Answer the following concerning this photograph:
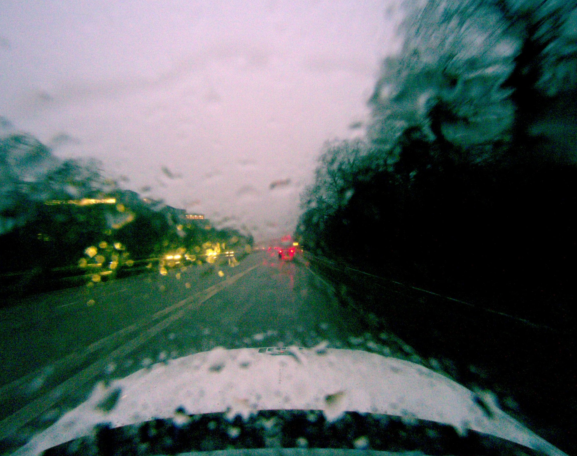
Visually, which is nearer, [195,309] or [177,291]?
[195,309]

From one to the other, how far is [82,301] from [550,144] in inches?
453

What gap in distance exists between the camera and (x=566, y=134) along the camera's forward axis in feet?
11.6

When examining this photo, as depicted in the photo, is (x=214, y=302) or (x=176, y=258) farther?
(x=176, y=258)

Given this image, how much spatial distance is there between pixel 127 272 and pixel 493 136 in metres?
19.6

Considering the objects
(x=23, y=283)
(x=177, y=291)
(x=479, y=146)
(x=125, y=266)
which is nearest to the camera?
(x=479, y=146)

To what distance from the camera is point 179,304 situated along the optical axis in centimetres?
719

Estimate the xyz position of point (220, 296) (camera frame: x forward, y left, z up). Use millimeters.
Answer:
(8305, 2144, -2117)

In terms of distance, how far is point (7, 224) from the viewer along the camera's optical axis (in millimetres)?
30909

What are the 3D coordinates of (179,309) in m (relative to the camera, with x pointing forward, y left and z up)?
(6.63, 2.73, -2.02)

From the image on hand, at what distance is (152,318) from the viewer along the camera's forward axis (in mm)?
5731

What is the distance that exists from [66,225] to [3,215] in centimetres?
609

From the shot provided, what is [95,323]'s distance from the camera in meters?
5.56

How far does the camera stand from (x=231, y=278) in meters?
12.8

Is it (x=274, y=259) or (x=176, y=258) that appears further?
(x=176, y=258)

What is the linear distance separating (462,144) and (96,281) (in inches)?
690

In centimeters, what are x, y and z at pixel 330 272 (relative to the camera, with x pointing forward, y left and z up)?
(1435, -219, -234)

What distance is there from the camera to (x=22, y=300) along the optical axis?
9.05m

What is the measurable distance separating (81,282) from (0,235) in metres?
28.3

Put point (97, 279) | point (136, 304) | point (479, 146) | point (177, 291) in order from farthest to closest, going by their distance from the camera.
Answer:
point (97, 279)
point (177, 291)
point (136, 304)
point (479, 146)

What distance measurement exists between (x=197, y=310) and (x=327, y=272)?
379 inches

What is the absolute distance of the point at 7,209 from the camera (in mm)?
30896

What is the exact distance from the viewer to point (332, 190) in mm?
45177
